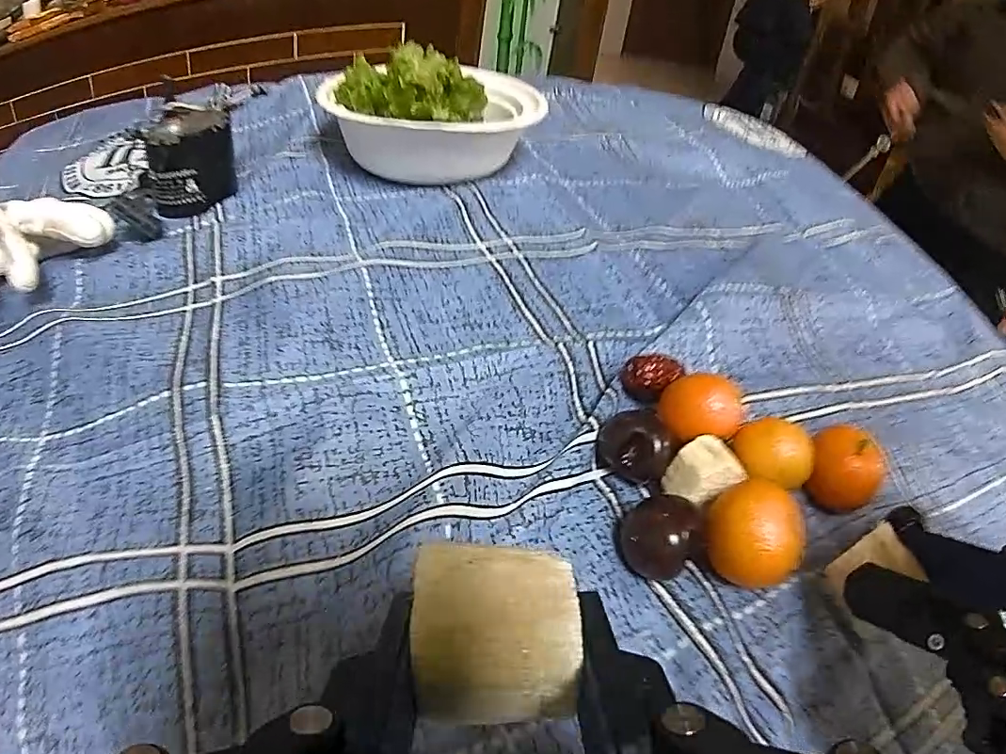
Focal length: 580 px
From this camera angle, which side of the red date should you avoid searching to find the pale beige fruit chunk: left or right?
Right.

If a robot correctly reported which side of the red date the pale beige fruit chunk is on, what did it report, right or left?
Left.

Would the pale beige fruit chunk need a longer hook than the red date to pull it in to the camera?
No.

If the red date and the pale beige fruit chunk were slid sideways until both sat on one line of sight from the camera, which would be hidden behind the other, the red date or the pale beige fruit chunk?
The red date.

